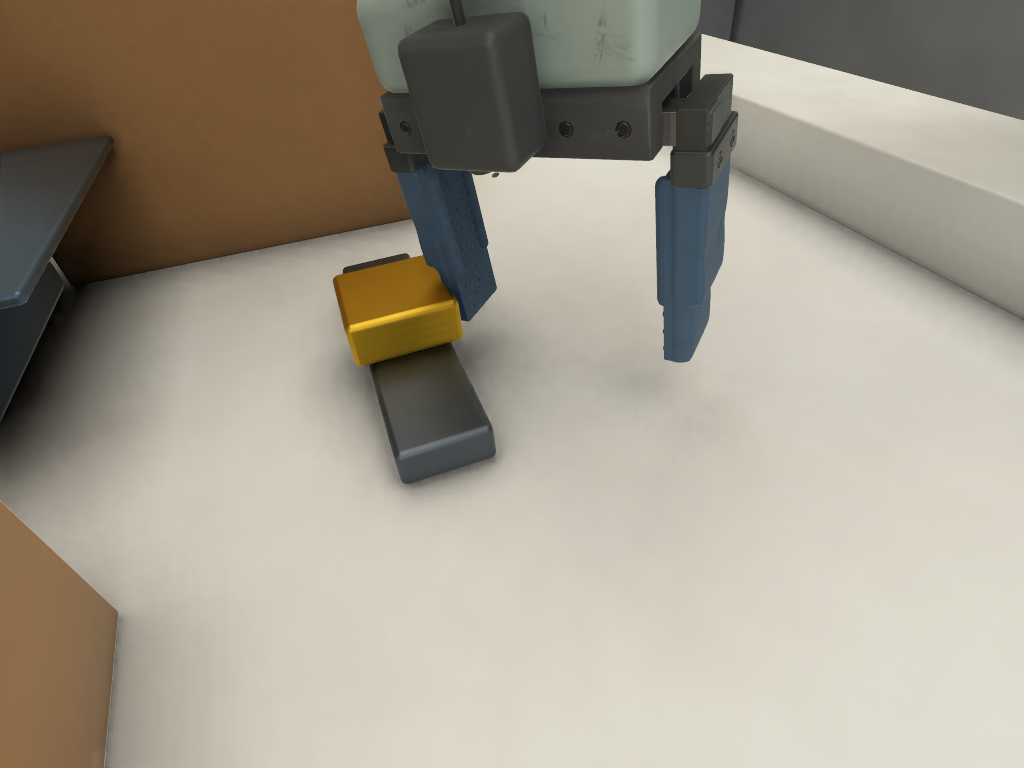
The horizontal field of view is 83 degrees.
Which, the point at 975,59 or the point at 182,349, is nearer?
the point at 182,349

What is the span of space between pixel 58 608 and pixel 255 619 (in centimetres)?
5.3

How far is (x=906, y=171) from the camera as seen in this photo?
30.9 cm

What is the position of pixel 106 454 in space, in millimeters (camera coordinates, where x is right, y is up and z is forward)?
(-179, -31, 253)

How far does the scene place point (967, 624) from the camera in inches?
6.74

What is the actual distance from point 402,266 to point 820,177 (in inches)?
10.76

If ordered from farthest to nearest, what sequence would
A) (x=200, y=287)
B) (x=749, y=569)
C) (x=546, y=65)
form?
(x=200, y=287) > (x=749, y=569) > (x=546, y=65)

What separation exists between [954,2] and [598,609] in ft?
9.31

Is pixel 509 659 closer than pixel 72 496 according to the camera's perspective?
Yes

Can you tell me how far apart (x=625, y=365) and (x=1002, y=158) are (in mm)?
230

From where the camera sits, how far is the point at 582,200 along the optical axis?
41.5 centimetres

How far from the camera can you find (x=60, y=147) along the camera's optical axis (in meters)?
0.32

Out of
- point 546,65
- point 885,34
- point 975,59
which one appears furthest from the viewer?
point 885,34

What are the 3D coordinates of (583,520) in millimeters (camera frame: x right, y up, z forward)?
(26, -50, 209)

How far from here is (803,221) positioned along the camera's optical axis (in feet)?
1.20

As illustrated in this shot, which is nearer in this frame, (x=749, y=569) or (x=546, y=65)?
(x=546, y=65)

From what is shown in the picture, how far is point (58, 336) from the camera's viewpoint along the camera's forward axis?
329 mm

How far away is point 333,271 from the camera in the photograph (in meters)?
0.36

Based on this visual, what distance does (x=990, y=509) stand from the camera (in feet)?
0.66

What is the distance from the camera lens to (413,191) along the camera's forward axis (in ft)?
0.75

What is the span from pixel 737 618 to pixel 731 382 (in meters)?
0.11

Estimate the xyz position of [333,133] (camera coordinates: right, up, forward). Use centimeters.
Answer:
(-11.3, 15.8, 36.2)

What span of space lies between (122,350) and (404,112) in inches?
8.89
